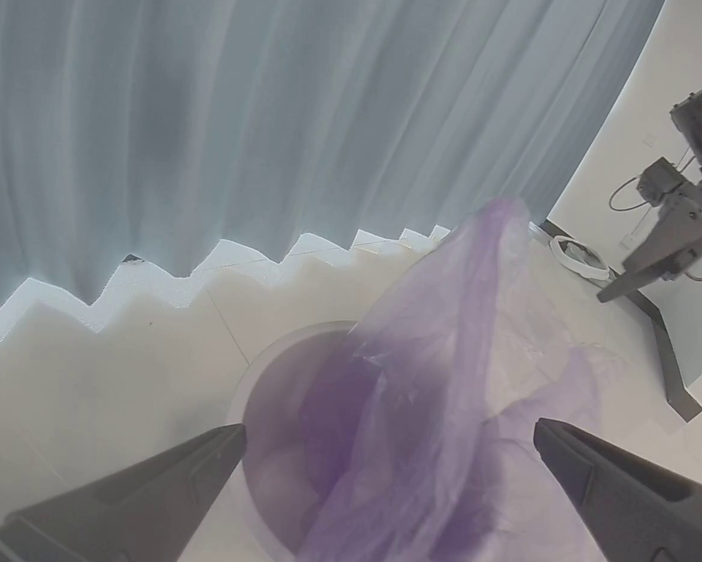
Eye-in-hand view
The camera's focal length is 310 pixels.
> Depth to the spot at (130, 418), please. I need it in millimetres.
roughly 359 mm
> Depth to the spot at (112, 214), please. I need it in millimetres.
roughly 428 mm
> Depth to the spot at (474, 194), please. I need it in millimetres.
roughly 1081 mm
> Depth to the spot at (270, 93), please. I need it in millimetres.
roughly 474 mm
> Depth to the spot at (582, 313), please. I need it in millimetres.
roughly 1163 mm
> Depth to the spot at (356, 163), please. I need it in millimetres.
roughly 676 mm
